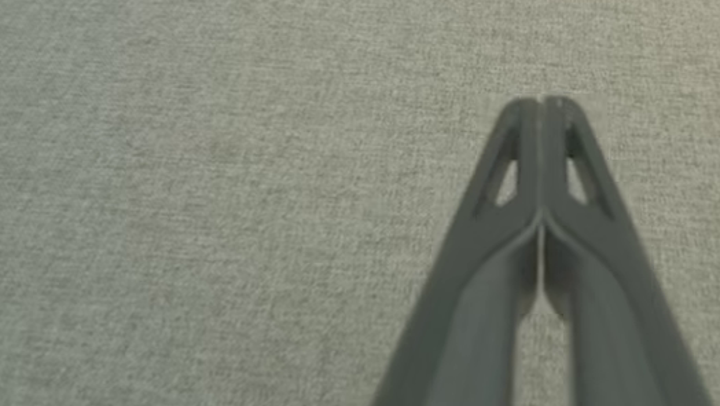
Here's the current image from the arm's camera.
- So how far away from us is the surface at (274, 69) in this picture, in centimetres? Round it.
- Roughly 21 cm
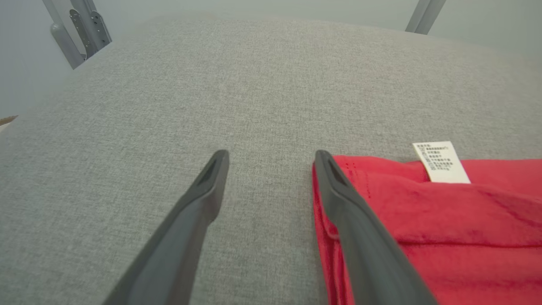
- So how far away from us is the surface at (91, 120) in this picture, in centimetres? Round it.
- Roughly 18 cm
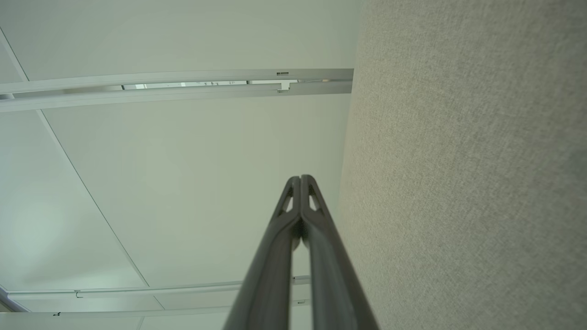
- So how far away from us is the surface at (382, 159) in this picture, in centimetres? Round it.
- Roughly 27 cm
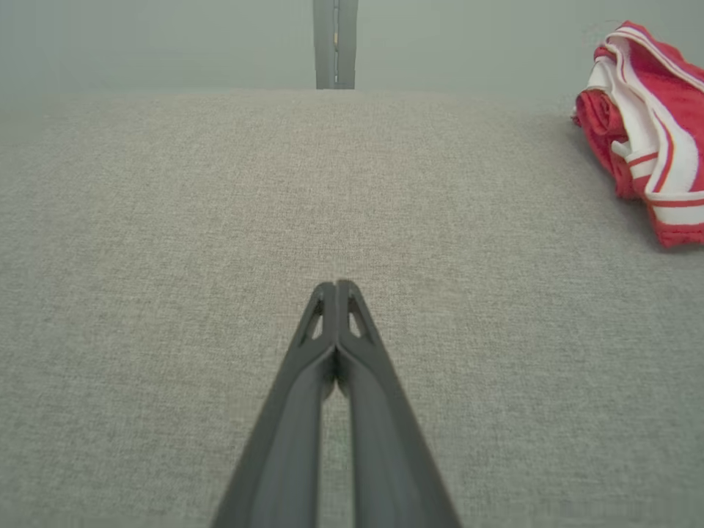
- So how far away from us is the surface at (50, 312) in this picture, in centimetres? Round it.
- Roughly 17 cm
